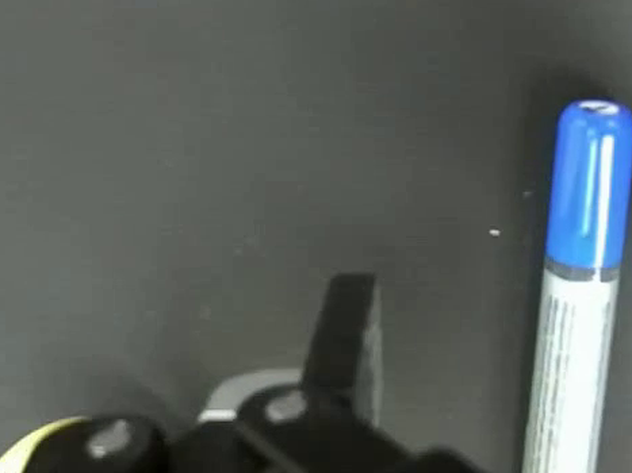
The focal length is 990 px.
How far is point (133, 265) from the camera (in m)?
0.260
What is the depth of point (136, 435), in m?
0.108
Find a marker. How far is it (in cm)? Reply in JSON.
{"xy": [596, 126], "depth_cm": 22.2}
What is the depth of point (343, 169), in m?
0.245
